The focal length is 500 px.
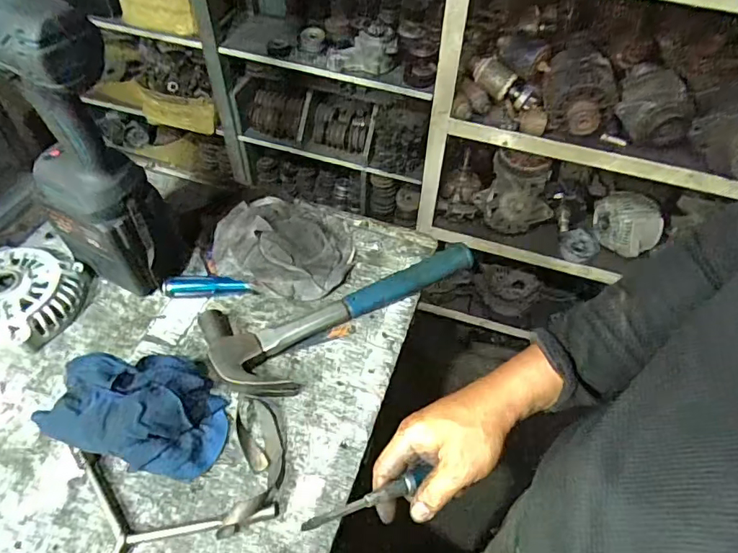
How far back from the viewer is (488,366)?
153.5 cm

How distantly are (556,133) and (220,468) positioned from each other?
0.85m

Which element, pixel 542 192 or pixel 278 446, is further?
pixel 542 192

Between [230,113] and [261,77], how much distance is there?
171mm

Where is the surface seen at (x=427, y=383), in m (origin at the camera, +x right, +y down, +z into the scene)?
(0.178, 0.324, 1.520)

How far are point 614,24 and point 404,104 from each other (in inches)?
20.16

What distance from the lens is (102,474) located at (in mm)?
481

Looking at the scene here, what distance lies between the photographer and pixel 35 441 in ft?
1.64

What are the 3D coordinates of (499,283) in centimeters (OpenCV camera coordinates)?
(37.0, 1.9, 140.2)

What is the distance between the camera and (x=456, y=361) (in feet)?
5.01

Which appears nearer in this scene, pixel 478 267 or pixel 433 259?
pixel 433 259

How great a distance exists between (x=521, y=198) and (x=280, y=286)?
0.81 metres

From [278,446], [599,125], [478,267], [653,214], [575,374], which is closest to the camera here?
[575,374]

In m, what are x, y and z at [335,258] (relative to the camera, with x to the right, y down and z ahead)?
(-0.042, -0.024, 0.638)

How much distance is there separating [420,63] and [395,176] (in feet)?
1.14

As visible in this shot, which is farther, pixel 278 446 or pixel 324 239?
pixel 324 239

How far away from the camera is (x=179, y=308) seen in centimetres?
59.4

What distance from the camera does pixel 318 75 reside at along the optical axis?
129.9 centimetres

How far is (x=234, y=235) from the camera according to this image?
2.071ft

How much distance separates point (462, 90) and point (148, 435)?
0.83 meters

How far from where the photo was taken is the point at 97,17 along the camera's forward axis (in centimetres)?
139.3

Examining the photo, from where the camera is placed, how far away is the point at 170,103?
1460 millimetres

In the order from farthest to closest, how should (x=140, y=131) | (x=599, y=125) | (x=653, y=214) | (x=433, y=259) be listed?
(x=140, y=131) → (x=653, y=214) → (x=599, y=125) → (x=433, y=259)
